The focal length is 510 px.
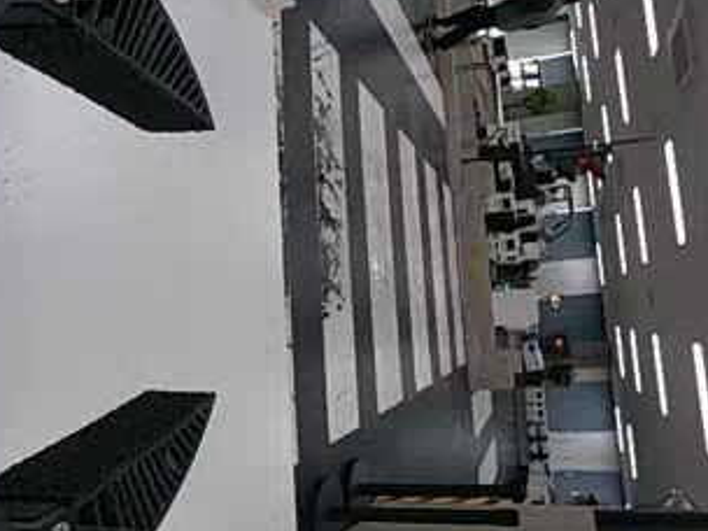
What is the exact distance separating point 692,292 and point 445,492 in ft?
15.028

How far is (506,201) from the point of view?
905.9 cm

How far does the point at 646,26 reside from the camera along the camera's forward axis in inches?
242.39

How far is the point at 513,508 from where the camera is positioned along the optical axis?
2.071 meters

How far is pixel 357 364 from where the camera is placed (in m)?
2.966

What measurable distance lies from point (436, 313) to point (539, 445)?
1042.3 cm

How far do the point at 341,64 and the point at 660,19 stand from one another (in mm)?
4639

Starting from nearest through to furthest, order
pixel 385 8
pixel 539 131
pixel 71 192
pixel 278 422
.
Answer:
pixel 71 192, pixel 278 422, pixel 385 8, pixel 539 131

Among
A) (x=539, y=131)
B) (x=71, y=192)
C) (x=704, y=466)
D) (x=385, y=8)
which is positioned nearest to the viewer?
(x=71, y=192)

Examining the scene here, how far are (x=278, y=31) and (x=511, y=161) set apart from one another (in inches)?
297.69

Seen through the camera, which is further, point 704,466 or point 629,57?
point 629,57

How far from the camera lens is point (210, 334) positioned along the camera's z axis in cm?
56.3

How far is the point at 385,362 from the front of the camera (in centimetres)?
341.4

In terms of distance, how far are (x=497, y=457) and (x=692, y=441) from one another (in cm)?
308.5

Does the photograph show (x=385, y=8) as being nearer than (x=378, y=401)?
No

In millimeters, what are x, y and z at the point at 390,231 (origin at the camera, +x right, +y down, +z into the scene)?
(279, -255, 3814)

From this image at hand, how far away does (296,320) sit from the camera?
7.652 feet

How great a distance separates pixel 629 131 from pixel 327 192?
277.89 inches

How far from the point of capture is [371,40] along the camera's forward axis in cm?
386.0

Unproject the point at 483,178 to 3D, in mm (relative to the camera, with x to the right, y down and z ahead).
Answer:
(1776, -1196, 6796)

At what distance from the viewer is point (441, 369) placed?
16.234ft

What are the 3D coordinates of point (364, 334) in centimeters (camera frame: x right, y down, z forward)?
(7.1, 42.2, 312.2)

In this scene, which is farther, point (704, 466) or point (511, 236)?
point (511, 236)
